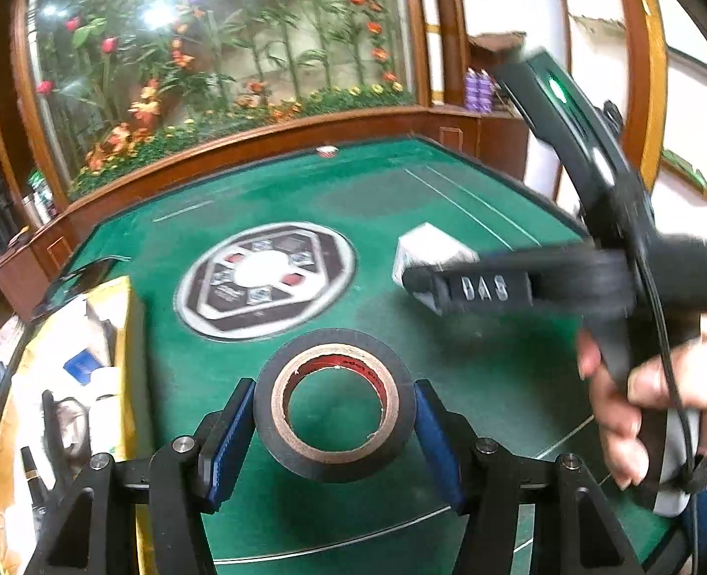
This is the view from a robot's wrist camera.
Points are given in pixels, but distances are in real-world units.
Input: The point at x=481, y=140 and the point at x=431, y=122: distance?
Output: Somewhere around 25.1cm.
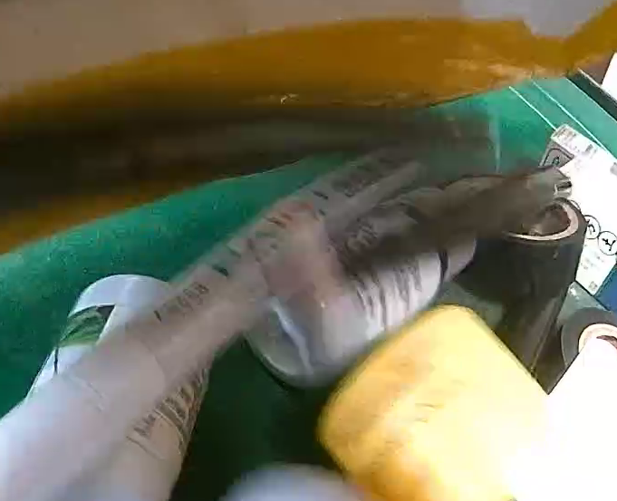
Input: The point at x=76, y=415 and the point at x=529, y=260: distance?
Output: Somewhere around 13.7cm.
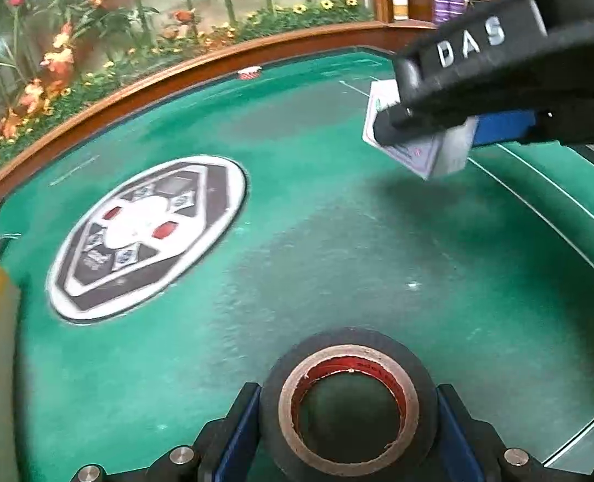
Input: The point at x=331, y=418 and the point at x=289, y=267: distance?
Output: Somewhere around 9.0cm.
